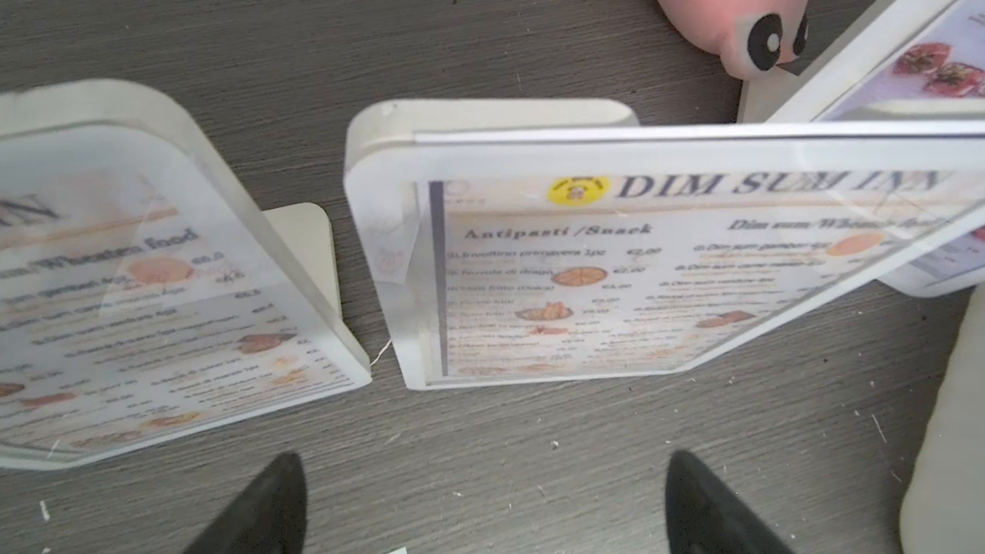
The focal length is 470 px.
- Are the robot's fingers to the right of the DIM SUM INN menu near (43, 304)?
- Yep
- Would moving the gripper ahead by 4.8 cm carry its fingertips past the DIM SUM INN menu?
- Yep
